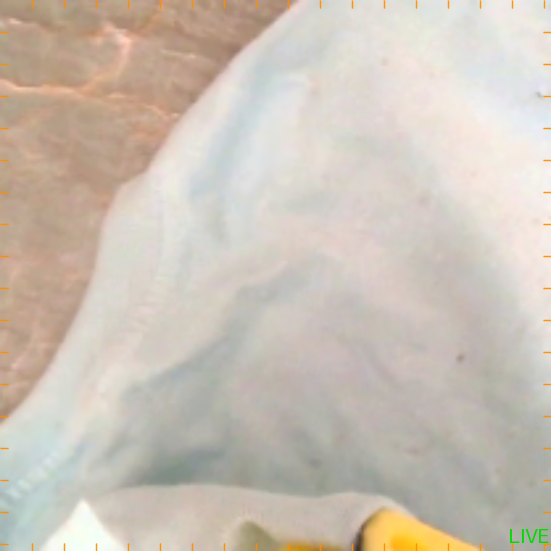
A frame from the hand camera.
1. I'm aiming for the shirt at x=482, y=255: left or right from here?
right
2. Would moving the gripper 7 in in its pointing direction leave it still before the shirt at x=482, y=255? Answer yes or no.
no
